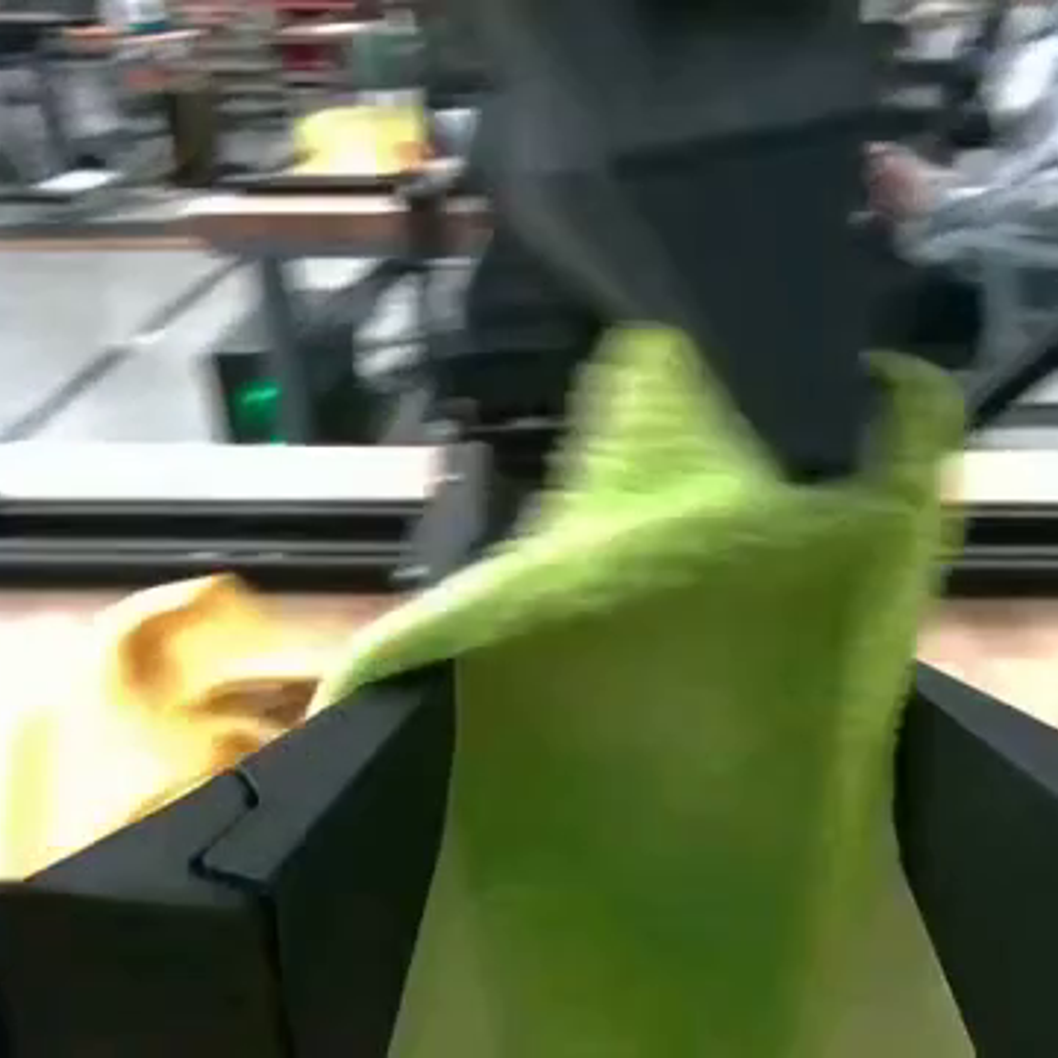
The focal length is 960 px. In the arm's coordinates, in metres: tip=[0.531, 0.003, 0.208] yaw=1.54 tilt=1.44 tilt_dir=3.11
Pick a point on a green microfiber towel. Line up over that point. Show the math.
Green microfiber towel: pixel (668, 909)
Where the gripper would land: (683, 704)
Error right in the picture: about -0.002 m
Error up in the picture: about -0.011 m
Picture right, in the arm's axes = (cos(yaw), sin(yaw)) = (cos(1.54), sin(1.54)) = (0.031, 1.000)
Picture up, in the arm's axes = (-sin(yaw), cos(yaw)) = (-1.000, 0.031)
Move = error right * picture right + error up * picture up = -0.002 * (0.031, 1.000) + (-0.011) * (-1.000, 0.031) = (0.011, -0.002) m
Goal = tip + move = (0.531, 0.003) + (0.011, -0.002) = (0.542, 0.001) m
Length of the move = sqrt(0.011^2 + (-0.002)^2) = 0.011 m
Lined up before moving (within 0.02 m)? 0.011 < 0.02, so yes
